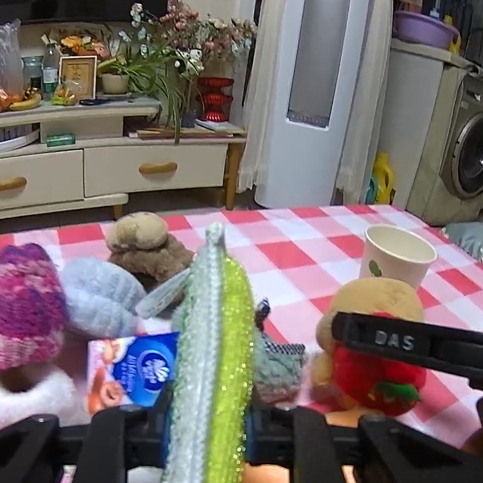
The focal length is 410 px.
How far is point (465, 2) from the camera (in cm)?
157.9
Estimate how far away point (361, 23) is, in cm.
111.1
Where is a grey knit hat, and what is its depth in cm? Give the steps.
Position in the image: (100, 294)
Edges: (102, 260), (102, 339)
Apparent size = 339 − 260 = 79 px
Physical size ≈ 4.8 cm
Depth = focal length × physical size ÷ apparent size = 410 × 4.8 ÷ 79 = 24.9 cm
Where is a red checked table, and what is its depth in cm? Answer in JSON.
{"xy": [295, 245], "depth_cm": 47.2}
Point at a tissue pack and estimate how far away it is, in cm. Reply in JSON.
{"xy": [132, 370], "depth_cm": 22.4}
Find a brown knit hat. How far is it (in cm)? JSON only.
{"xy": [143, 245], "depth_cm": 31.2}
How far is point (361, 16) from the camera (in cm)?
109.4
